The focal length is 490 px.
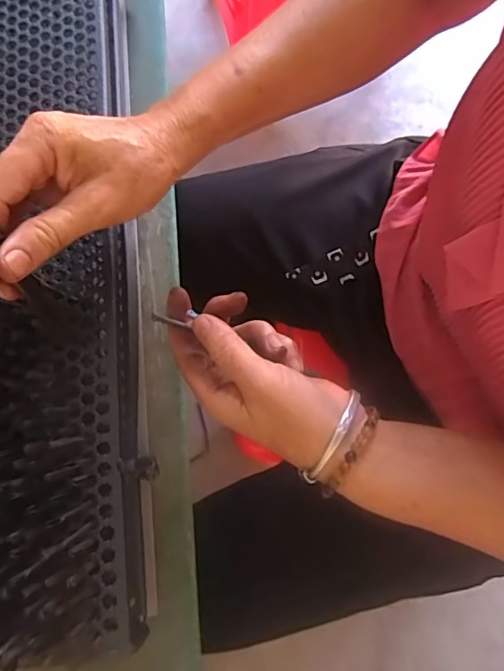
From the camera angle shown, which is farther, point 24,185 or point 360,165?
point 360,165

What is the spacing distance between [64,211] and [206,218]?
226 millimetres

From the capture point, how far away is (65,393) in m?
0.30

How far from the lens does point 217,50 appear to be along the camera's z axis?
1.16 metres

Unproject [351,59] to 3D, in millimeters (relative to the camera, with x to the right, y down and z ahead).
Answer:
(64, -179, 307)

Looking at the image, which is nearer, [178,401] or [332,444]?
[332,444]

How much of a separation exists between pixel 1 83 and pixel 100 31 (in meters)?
0.08

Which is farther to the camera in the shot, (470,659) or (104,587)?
(470,659)

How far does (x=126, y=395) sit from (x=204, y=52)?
1084 mm

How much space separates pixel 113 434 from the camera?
30.2 centimetres

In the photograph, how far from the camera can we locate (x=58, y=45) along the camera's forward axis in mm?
348

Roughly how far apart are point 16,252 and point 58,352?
0.317 feet

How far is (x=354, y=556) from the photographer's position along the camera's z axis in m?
0.49

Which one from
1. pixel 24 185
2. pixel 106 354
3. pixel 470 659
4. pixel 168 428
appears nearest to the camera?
pixel 24 185

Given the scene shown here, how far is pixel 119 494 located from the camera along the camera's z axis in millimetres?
296

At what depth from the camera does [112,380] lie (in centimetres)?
31.1

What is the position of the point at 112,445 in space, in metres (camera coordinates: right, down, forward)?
(-0.085, 0.065, 0.300)

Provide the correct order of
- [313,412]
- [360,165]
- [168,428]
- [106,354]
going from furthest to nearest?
[360,165] > [168,428] > [106,354] > [313,412]

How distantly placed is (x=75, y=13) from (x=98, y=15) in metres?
0.02

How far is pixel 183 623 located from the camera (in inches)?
14.32

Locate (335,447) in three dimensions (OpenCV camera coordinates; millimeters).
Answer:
(44, 59, 273)

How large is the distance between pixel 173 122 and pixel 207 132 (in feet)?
0.07

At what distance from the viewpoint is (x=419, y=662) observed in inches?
36.38
